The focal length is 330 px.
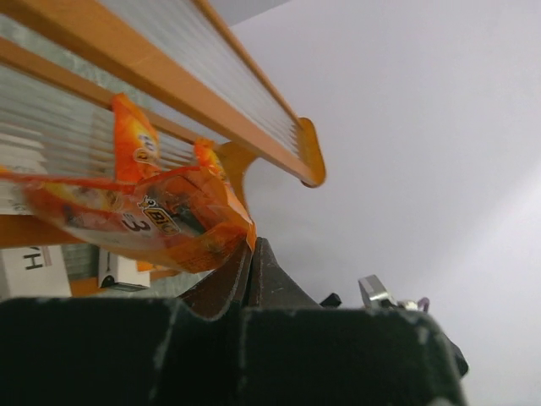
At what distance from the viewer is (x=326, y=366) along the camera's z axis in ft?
0.098

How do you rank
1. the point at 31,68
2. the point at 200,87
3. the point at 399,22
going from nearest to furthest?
1. the point at 200,87
2. the point at 31,68
3. the point at 399,22

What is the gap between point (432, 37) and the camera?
0.561 meters

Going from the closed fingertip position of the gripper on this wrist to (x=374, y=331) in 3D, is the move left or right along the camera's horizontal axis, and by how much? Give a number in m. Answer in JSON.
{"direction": "right", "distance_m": 0.016}

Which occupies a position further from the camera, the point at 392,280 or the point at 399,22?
the point at 392,280

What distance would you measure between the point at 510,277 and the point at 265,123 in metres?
0.593

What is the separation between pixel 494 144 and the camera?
0.575 m

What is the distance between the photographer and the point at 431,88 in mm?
579

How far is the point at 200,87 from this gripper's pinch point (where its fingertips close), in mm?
91

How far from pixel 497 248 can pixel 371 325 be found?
2.363ft

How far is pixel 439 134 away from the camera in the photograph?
59.2 centimetres

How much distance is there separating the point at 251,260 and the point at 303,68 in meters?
0.582

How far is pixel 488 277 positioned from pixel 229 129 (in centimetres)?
64.3

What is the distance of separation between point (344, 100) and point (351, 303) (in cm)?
41.9

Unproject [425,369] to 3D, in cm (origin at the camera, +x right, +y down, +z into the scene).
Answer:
(1.4, 1.5, 3.0)

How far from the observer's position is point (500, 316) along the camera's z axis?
0.645m

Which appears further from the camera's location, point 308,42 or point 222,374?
point 308,42

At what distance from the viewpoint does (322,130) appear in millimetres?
639

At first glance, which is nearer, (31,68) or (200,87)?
(200,87)

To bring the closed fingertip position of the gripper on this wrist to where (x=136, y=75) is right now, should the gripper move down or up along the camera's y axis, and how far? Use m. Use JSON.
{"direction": "up", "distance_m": 0.069}

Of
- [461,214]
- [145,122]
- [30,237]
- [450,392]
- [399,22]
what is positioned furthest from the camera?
[461,214]

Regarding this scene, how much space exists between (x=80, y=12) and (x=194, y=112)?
71 mm

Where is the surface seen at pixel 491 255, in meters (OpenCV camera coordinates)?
(0.421, 0.096, 0.620)

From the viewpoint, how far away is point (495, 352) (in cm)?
66.6

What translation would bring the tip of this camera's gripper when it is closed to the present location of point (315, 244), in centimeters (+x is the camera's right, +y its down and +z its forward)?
(10.3, 6.4, 54.6)

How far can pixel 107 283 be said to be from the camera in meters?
0.399

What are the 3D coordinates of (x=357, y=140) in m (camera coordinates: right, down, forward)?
(0.167, -0.122, 0.629)
